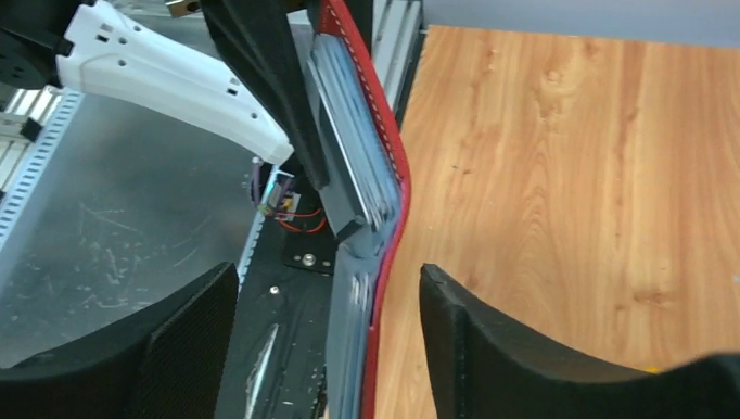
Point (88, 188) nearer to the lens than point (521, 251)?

No

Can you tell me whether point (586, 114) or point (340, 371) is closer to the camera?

Point (340, 371)

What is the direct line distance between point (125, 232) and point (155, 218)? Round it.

4cm

